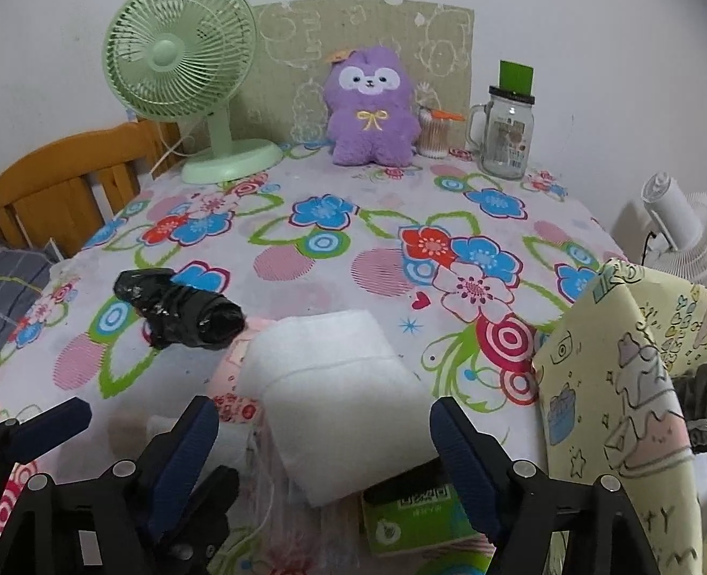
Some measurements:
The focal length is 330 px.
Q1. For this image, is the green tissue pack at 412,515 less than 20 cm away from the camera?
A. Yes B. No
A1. A. Yes

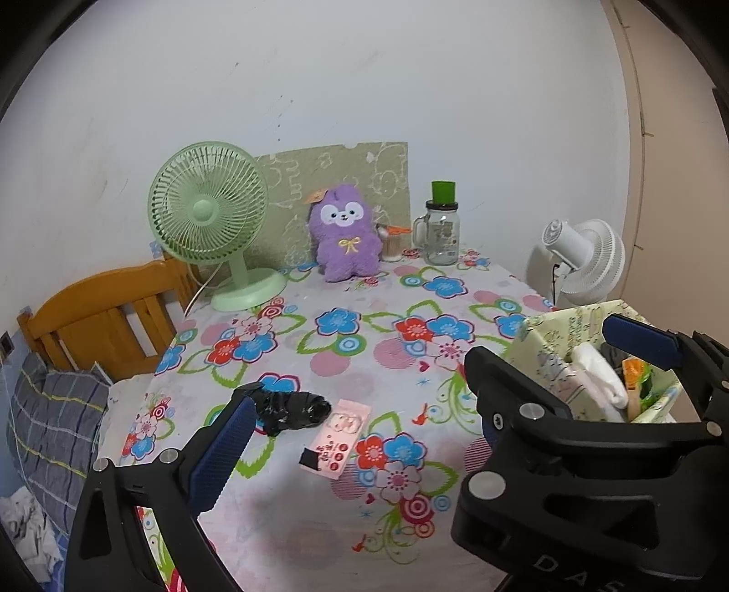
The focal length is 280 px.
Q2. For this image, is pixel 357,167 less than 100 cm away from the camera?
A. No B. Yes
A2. B. Yes

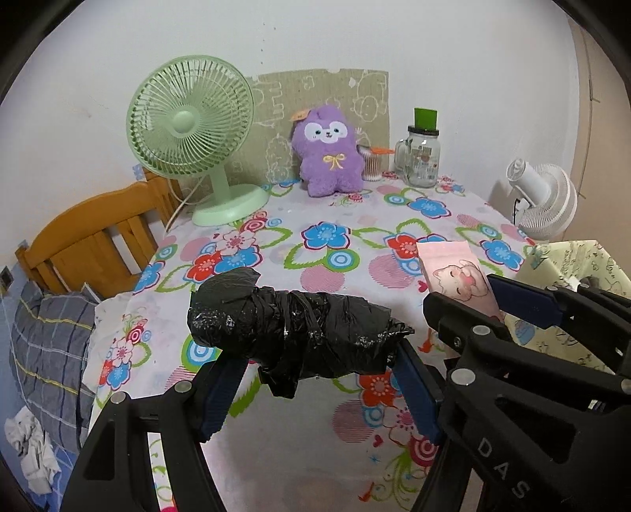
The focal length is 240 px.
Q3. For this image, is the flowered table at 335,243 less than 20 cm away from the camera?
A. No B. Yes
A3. A. No

